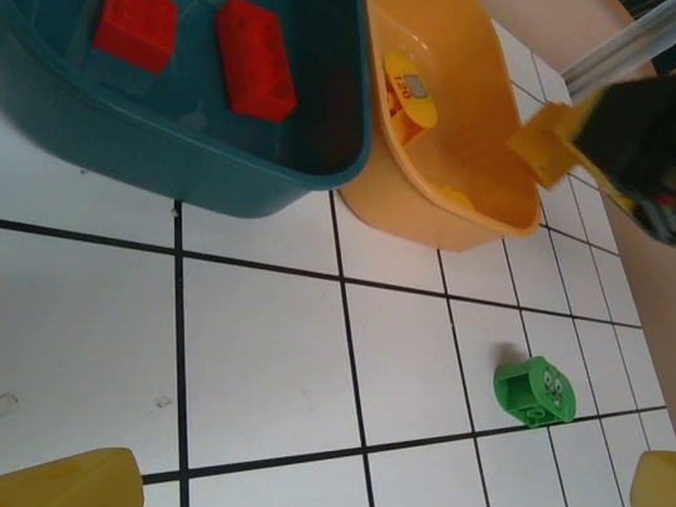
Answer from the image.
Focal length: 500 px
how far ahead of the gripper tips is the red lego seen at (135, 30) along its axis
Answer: I'd say 20 centimeters.
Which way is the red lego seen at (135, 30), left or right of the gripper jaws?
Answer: Left for the red lego seen at (135, 30).
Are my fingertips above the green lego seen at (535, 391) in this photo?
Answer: No.
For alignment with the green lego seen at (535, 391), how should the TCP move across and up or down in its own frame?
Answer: It's 11 centimeters to the right and 15 centimeters down.
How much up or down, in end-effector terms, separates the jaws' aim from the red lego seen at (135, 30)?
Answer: Move 8 centimeters up.
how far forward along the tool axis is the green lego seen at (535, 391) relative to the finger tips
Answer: 22 centimeters from the fingertips.
